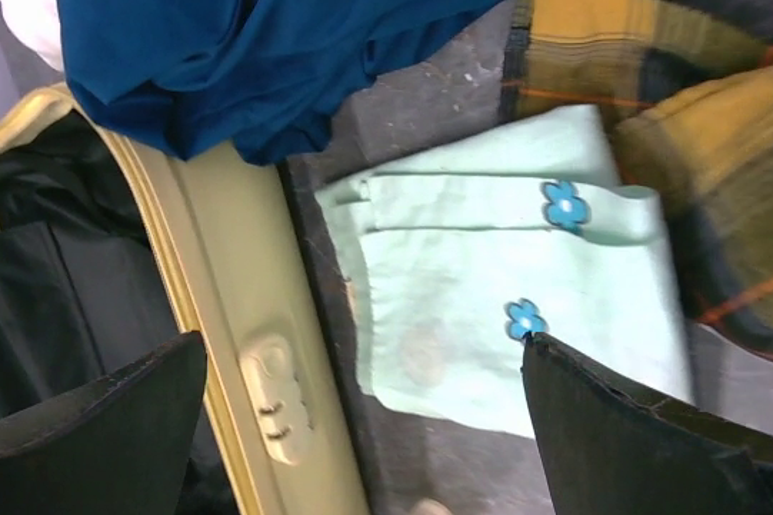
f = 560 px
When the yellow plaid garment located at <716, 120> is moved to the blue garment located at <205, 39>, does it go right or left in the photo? left
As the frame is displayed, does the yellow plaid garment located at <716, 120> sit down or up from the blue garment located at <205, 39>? down
